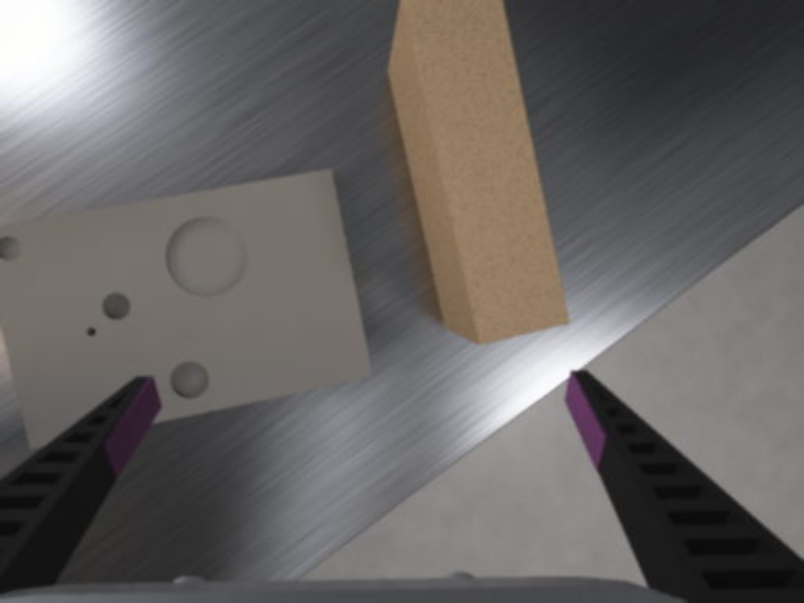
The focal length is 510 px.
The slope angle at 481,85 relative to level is 0 deg.
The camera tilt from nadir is 6 deg.
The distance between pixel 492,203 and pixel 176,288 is 0.198 m.
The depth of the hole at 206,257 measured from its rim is 0.003 m.
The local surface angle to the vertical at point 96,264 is 90 deg.
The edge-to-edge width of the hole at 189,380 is 0.023 m.
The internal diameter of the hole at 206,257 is 0.049 m.
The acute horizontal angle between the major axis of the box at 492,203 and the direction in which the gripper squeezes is 78 deg.
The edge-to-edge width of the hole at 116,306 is 0.016 m.
